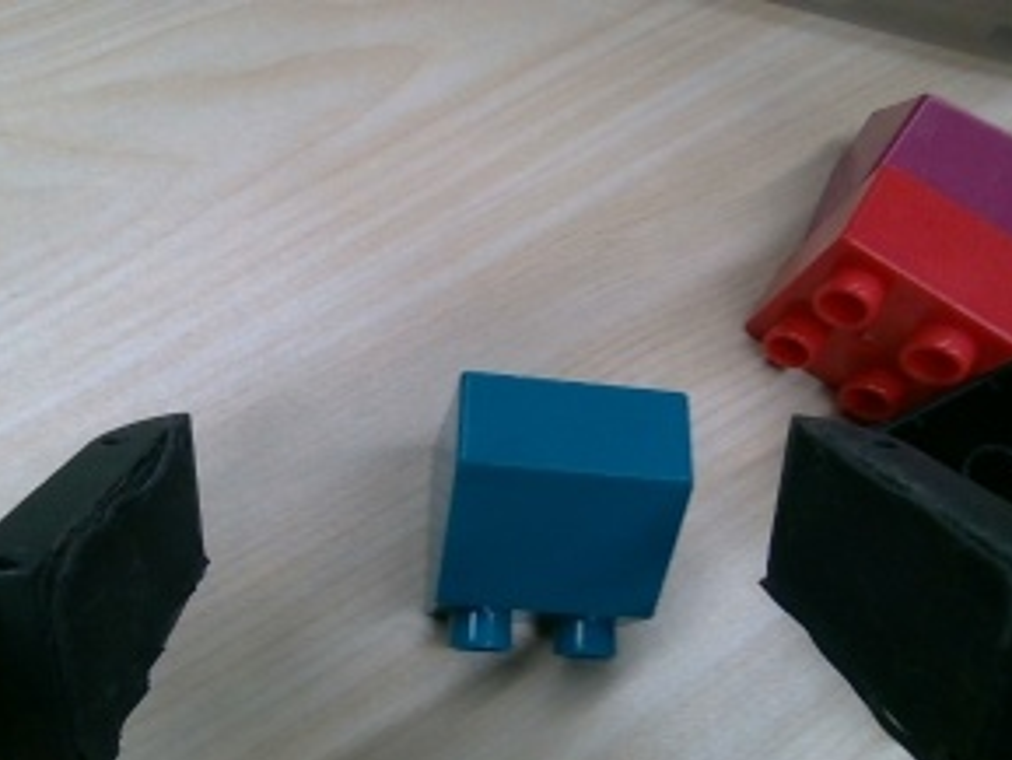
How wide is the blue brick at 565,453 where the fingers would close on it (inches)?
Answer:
1.3 in
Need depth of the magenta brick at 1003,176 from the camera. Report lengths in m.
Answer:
0.128 m
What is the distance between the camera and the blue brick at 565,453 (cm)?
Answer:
10.1 cm
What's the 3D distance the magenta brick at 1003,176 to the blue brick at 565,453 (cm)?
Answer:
9.6 cm
